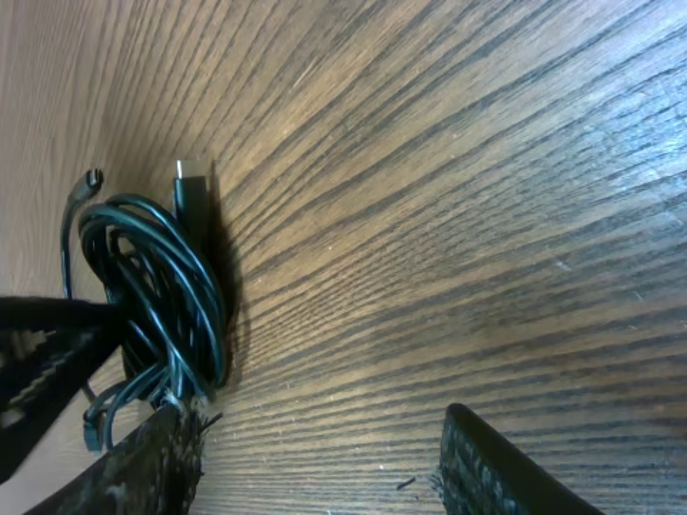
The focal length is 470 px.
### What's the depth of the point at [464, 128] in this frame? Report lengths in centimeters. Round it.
Approximately 11 cm.

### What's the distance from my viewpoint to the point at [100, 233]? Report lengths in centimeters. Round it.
Approximately 20 cm.

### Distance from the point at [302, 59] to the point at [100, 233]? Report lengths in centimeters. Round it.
Approximately 12 cm.

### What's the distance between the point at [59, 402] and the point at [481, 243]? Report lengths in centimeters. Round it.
Approximately 17 cm.

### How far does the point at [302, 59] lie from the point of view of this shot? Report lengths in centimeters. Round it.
Approximately 13 cm.

